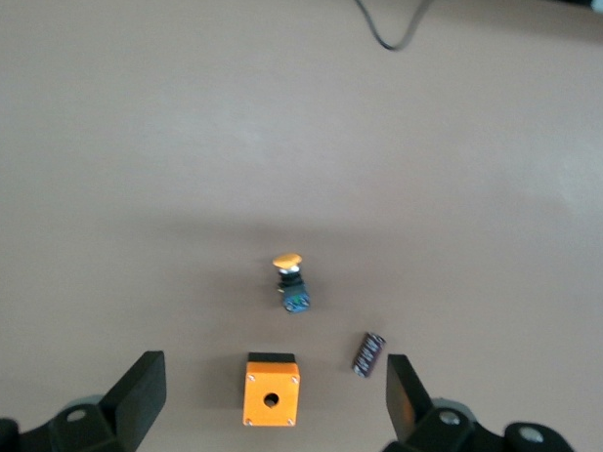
- measured distance the spot at pixel (538, 293) to the spot at pixel (515, 431) (centimeters): 61.3
- the button near (291, 280) camera depth (centimeters): 53.4
- depth at the spot at pixel (515, 431) (centimeters): 9.8
